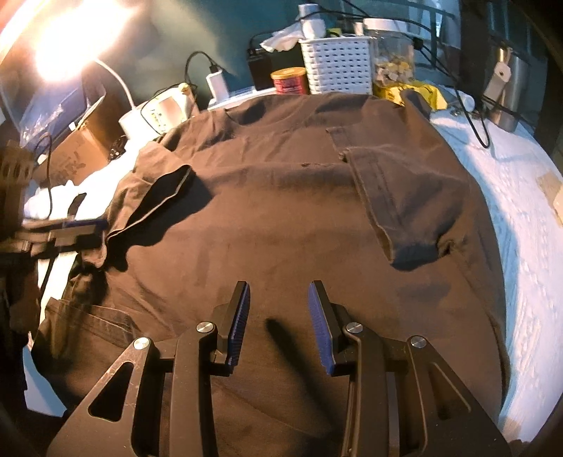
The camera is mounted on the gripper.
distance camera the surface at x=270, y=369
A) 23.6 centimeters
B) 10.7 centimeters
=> B) 10.7 centimeters
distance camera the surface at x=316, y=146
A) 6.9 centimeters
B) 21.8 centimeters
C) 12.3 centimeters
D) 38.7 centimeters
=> B) 21.8 centimeters
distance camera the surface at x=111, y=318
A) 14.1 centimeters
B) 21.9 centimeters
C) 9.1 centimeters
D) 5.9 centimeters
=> A) 14.1 centimeters
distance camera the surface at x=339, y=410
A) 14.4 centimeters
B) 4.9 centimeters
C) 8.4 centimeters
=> C) 8.4 centimeters
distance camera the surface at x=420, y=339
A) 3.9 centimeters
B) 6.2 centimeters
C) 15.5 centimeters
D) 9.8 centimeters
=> B) 6.2 centimeters
